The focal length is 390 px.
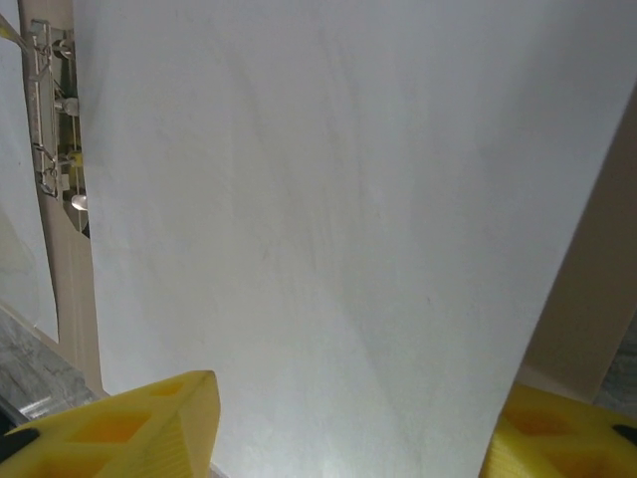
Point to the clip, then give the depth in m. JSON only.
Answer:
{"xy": [48, 109], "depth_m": 0.196}

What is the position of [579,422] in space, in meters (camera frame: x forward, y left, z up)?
(0.064, -0.043, -0.031)

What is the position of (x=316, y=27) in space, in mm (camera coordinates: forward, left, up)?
(117, 1, 64)

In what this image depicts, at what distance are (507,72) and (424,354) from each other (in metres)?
0.082

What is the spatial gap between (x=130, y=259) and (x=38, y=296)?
0.127 meters

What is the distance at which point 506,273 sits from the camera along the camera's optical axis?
102 mm

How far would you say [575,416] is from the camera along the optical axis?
6.6 centimetres

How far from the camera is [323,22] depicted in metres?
0.115

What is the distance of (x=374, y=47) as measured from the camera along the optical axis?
0.357 feet

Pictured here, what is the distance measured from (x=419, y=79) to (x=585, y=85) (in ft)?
0.126

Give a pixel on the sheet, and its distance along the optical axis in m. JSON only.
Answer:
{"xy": [328, 219], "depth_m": 0.129}

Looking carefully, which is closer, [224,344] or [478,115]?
[478,115]

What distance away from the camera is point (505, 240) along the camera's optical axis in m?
0.101

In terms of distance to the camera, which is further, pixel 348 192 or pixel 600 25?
pixel 348 192

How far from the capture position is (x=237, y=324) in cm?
16.4

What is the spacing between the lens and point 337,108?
0.119 meters

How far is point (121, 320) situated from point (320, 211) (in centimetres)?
14.9

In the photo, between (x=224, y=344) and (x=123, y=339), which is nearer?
(x=224, y=344)

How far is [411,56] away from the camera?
4.10 inches
